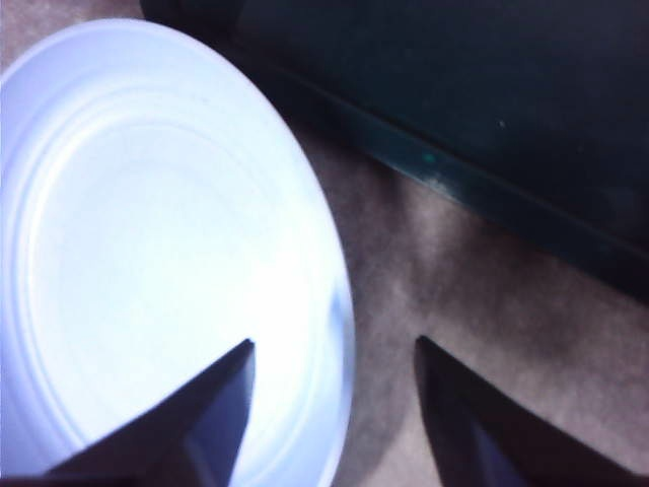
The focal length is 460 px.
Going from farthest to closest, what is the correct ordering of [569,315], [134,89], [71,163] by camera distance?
[71,163] → [134,89] → [569,315]

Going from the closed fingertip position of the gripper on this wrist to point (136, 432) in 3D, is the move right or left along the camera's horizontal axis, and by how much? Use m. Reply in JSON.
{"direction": "left", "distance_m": 0.033}

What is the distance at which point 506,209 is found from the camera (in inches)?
4.82

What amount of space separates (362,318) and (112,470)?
92 millimetres

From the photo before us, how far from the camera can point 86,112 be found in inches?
6.84

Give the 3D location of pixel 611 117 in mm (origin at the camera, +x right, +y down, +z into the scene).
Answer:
(68, -30, 112)

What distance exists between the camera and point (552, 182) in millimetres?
118

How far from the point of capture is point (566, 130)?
0.381 feet

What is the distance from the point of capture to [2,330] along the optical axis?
0.201 metres

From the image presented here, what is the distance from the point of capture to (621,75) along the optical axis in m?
0.110

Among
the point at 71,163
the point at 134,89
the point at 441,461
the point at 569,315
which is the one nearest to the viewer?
the point at 441,461

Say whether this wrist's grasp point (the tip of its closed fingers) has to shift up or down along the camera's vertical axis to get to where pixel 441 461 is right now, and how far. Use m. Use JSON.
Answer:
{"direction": "down", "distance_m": 0.018}

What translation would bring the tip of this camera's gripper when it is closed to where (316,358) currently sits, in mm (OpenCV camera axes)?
(-6, 7, 20)

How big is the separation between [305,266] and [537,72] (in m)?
0.084

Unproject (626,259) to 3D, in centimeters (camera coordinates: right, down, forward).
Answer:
(7.1, 0.4, 11.1)

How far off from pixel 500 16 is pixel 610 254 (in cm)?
6.7

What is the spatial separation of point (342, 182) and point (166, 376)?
4.03 inches

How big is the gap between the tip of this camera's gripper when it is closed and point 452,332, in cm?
3.7

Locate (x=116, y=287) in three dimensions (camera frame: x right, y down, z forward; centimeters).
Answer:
(-8.8, 1.8, 18.6)

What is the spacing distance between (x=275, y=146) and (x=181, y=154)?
0.143ft

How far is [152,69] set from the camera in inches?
6.01

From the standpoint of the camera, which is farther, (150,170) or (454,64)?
(150,170)

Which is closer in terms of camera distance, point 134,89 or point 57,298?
point 134,89

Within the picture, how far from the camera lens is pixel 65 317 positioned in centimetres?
19.8

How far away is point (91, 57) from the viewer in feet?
0.523

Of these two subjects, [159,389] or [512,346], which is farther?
[159,389]

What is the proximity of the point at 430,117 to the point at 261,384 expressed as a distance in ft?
0.336
